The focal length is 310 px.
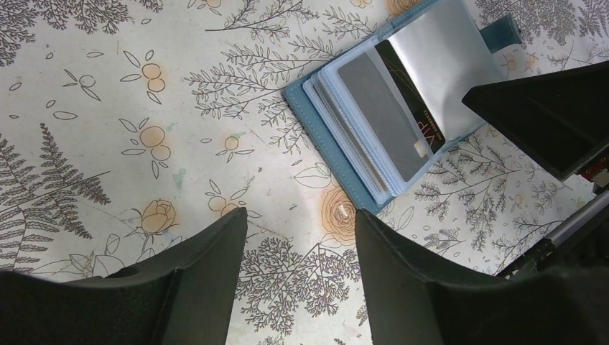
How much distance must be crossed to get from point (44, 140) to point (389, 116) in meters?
0.189

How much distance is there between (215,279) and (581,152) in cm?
19.9

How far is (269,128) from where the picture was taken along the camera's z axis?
0.194 meters

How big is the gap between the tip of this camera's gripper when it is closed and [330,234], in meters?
0.061

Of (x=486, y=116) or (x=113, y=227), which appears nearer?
(x=113, y=227)

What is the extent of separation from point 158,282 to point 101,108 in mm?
137

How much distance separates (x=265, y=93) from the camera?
0.637ft

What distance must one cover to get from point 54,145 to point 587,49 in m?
0.474

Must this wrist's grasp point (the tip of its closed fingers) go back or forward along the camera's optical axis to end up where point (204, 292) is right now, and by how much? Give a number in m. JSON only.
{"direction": "back", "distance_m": 0.063}

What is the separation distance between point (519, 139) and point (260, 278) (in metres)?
0.180

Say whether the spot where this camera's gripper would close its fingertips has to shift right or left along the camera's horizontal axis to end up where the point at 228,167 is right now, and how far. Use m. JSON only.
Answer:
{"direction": "left", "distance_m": 0.044}

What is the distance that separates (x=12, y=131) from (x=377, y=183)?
0.644 ft

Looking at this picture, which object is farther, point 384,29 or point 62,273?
point 384,29

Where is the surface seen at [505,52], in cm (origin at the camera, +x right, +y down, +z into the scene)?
(18.3, -11.2, 28.0)

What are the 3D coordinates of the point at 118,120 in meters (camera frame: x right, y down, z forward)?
(-0.100, -0.030, 0.163)

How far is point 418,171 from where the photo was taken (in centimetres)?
20.6

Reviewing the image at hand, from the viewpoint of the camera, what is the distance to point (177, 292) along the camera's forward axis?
68 mm

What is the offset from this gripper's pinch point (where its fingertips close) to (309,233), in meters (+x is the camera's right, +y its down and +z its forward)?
(0.005, 0.019, 0.049)

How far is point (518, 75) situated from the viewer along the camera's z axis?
284 millimetres

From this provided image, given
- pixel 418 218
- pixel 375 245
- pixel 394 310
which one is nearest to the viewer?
pixel 394 310

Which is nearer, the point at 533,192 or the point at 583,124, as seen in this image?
the point at 583,124

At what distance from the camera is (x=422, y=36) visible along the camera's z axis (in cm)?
21.0

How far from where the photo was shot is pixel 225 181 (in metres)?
0.182

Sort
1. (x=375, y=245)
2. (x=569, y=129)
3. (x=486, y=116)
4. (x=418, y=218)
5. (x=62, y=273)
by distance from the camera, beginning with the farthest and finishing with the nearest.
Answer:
(x=418, y=218), (x=486, y=116), (x=569, y=129), (x=62, y=273), (x=375, y=245)

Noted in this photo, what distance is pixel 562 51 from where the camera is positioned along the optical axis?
311 mm

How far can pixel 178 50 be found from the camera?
17.7cm

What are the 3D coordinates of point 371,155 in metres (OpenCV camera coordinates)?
(0.041, -0.013, 0.194)
